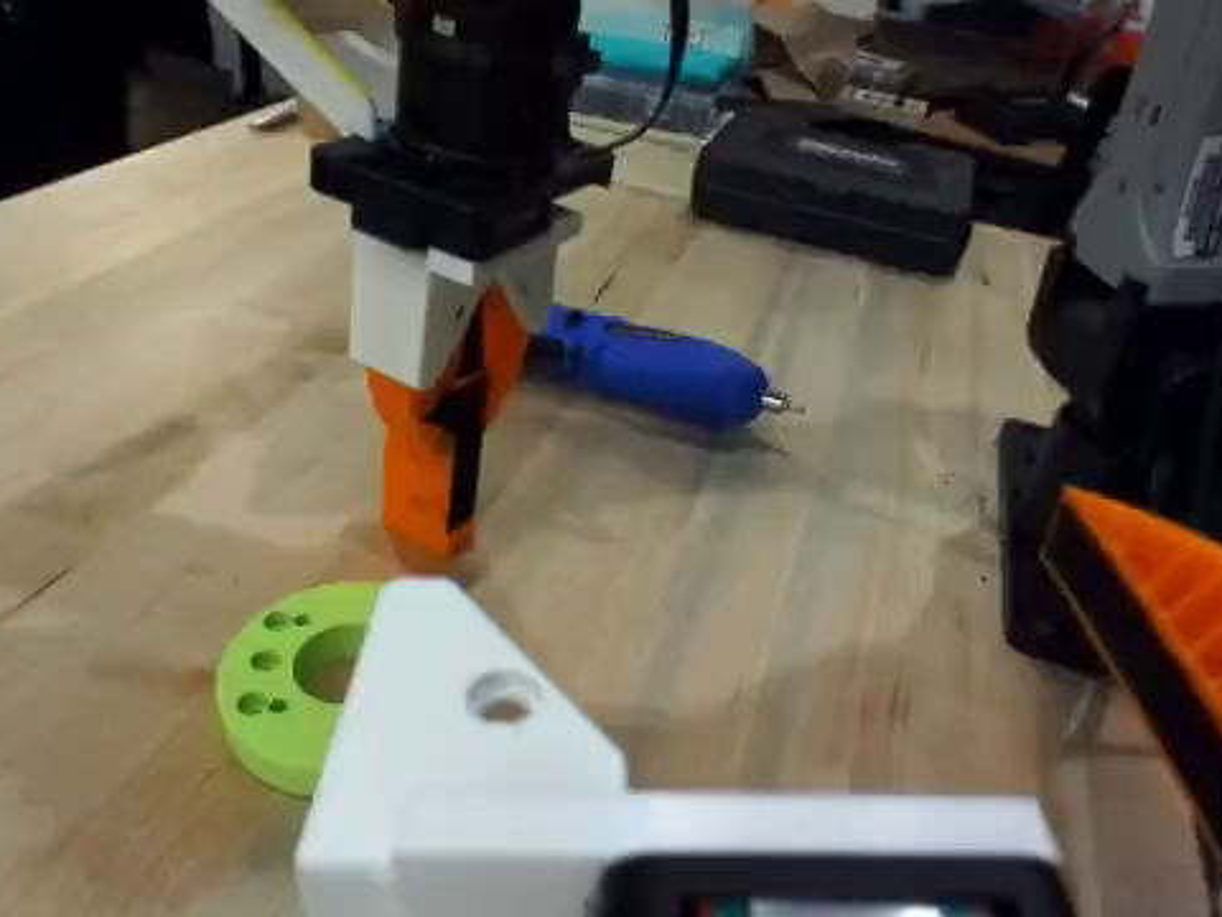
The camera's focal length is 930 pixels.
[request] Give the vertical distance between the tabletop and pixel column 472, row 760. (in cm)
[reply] 21.5 cm
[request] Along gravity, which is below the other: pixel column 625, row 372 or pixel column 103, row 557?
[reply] pixel column 103, row 557
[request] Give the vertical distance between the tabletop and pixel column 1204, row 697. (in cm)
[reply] 21.5 cm
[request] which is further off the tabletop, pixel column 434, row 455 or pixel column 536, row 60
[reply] pixel column 536, row 60
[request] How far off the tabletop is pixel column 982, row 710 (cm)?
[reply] 0.0 cm
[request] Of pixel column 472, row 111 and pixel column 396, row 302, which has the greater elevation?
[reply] pixel column 472, row 111
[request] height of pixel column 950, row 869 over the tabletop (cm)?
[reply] 22.8 cm
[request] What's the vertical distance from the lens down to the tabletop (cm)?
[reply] 28.4 cm
